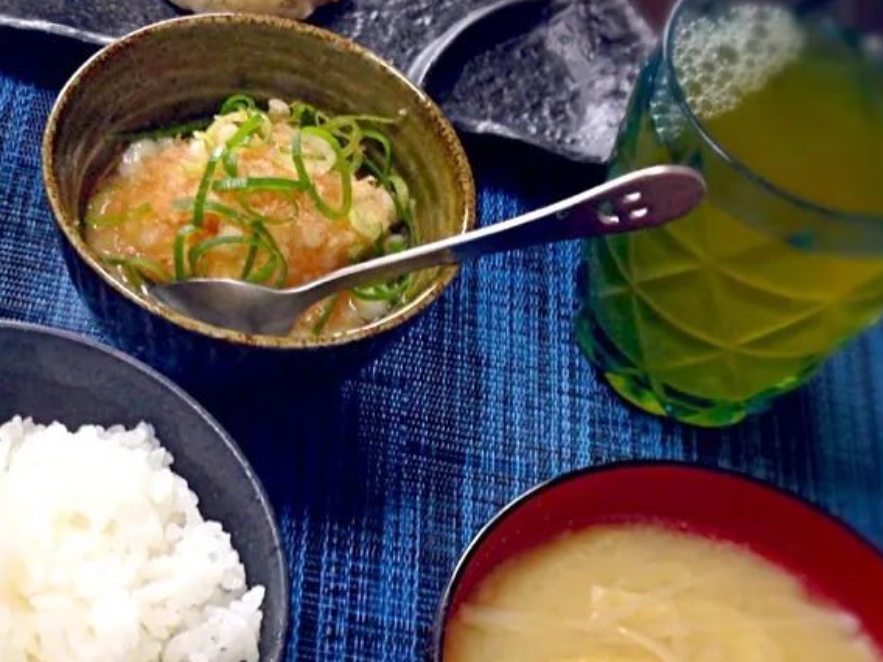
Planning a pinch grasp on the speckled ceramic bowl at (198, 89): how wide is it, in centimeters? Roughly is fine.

Best guess: 10 centimeters.

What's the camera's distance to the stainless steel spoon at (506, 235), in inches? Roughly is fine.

14 inches, roughly.

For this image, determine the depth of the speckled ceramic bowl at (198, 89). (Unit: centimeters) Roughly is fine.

40 centimeters or so.

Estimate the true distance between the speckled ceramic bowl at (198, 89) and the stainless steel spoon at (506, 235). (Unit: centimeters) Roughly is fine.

Straight line: 9 centimeters.

